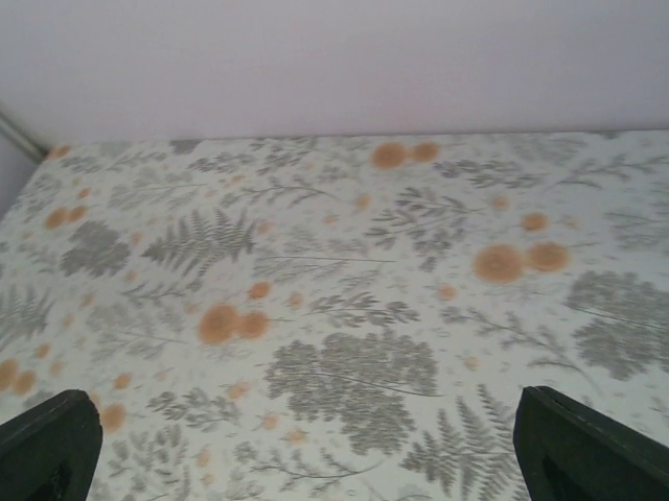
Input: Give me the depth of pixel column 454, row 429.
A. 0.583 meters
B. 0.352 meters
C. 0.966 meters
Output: B
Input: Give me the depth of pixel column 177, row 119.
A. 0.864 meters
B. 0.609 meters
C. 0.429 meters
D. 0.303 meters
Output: B
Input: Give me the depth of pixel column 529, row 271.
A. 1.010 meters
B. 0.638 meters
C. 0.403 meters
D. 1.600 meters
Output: C
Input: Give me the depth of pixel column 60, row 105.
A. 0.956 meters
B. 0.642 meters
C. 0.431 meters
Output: B
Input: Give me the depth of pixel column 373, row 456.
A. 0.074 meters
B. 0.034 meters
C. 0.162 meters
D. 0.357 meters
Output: D
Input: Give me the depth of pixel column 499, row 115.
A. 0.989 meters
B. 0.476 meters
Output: B
